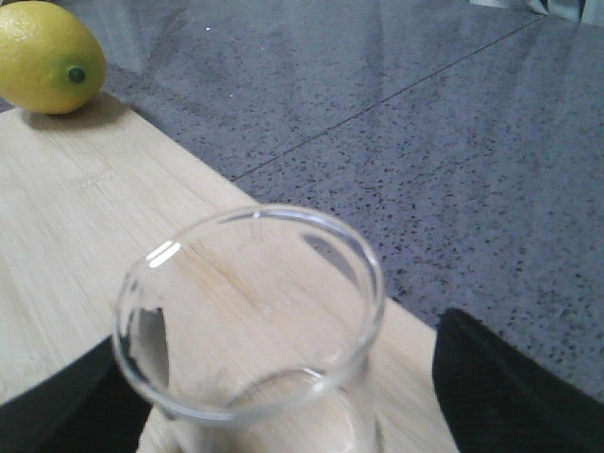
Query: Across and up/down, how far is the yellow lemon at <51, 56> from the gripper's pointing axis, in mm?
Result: left by 136 millimetres and up by 63 millimetres
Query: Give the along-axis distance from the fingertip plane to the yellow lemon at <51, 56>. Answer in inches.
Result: ~7 inches
